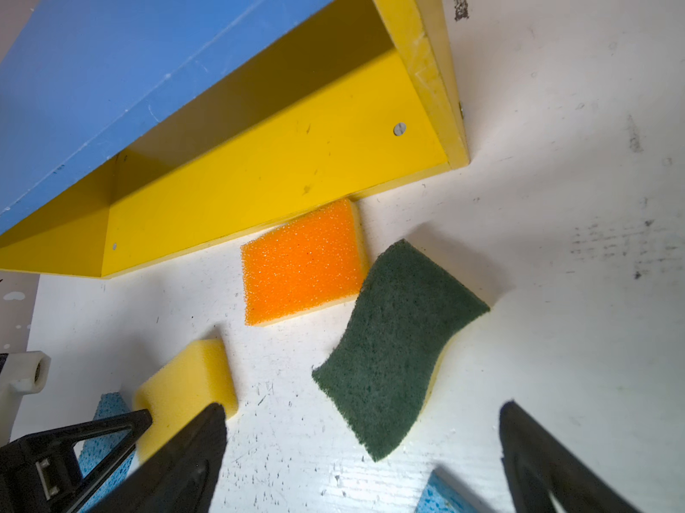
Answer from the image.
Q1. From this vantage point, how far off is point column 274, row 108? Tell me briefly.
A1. From the viewpoint of this photo, point column 274, row 108 is 11.4 in away.

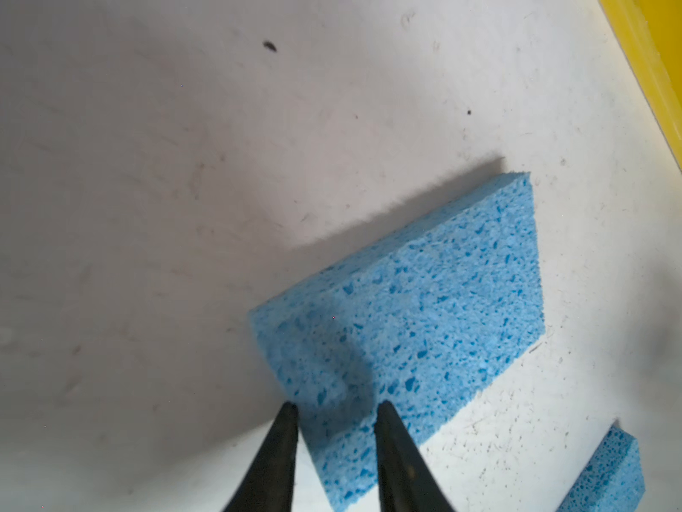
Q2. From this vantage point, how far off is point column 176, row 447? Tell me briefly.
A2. From the viewpoint of this photo, point column 176, row 447 is 3.5 in away.

